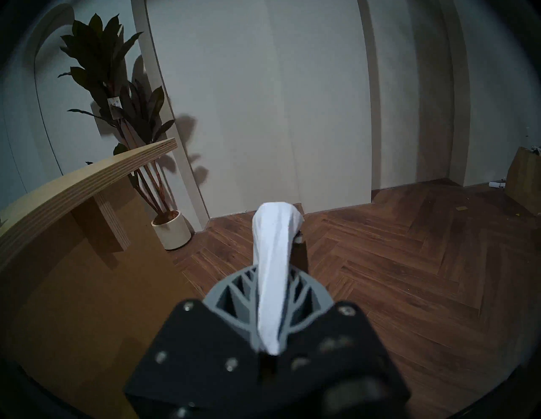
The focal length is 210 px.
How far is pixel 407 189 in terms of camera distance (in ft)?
4.904

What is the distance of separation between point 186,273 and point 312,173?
1016 millimetres

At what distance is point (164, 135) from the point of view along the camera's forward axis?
128.1cm

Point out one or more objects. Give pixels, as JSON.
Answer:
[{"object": "white packet", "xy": [273, 263]}]

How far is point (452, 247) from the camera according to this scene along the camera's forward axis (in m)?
0.903

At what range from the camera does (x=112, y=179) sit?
0.684 feet

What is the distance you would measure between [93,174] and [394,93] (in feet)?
5.598

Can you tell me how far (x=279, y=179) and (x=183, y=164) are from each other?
712 mm

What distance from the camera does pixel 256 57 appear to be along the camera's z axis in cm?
121.6

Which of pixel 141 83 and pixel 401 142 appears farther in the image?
pixel 401 142

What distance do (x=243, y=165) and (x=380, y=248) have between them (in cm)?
106.9

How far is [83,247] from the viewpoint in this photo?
225 millimetres

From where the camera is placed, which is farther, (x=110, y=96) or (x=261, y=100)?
(x=261, y=100)

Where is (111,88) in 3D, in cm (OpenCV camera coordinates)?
(-89.5, -69.0, 99.7)

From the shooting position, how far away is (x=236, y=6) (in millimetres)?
1066

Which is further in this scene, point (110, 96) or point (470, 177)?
point (470, 177)

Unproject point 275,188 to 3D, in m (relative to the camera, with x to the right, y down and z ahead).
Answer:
(0.062, -0.165, 1.621)

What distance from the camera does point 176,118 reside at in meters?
1.401
